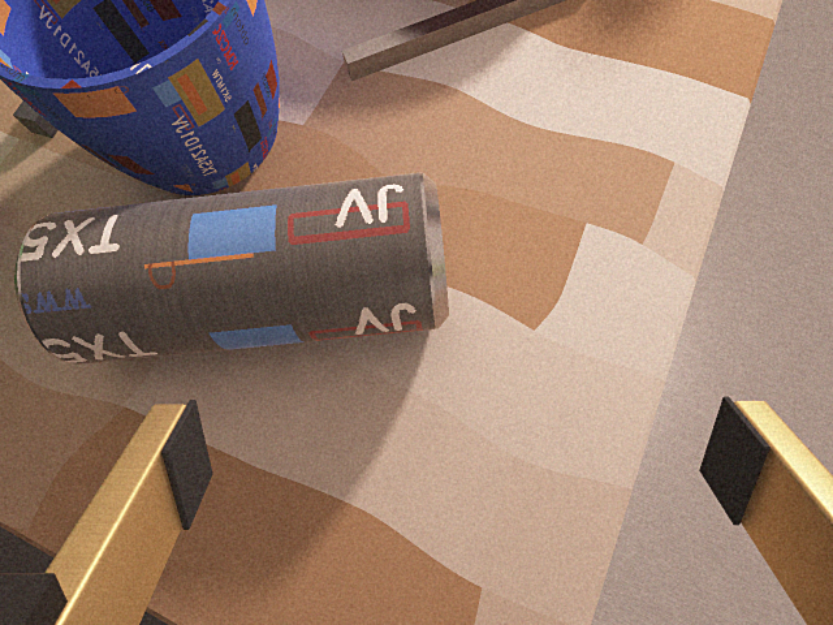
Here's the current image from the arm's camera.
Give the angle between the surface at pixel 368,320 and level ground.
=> 76 degrees
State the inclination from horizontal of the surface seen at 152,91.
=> 89 degrees
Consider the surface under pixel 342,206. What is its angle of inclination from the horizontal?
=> 11 degrees
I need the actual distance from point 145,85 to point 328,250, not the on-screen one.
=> 7.4 centimetres
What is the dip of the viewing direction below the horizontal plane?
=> 69 degrees
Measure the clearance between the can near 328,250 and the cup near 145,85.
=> 1.6 centimetres
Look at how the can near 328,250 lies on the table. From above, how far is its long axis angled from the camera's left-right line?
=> 4 degrees
